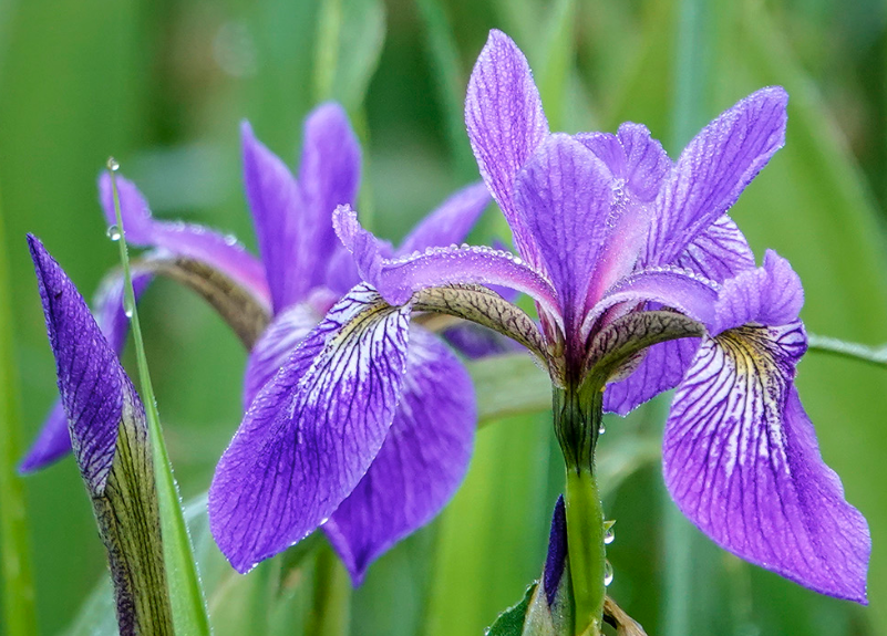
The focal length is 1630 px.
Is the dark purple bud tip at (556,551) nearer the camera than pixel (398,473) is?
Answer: yep
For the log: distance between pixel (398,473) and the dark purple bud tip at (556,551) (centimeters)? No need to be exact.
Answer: 4
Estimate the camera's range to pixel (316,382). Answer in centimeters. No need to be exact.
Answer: 21
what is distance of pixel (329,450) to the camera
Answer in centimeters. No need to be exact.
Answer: 20
